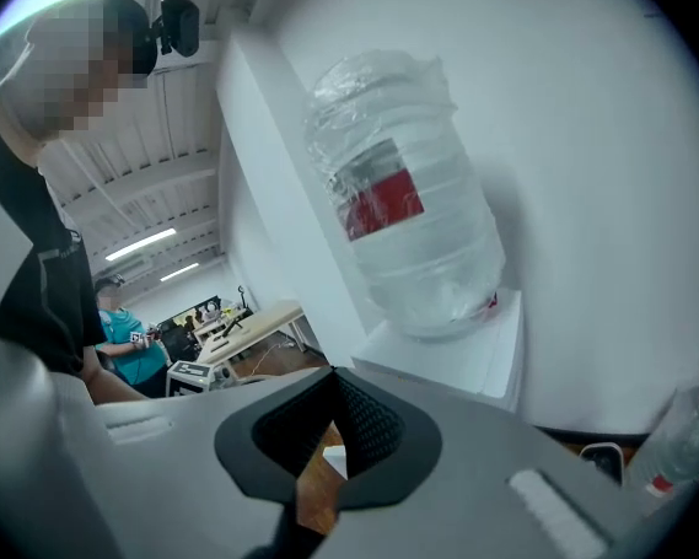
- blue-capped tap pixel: not in frame
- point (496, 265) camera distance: 233 mm
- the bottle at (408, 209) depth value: 209 mm
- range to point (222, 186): 2109 mm
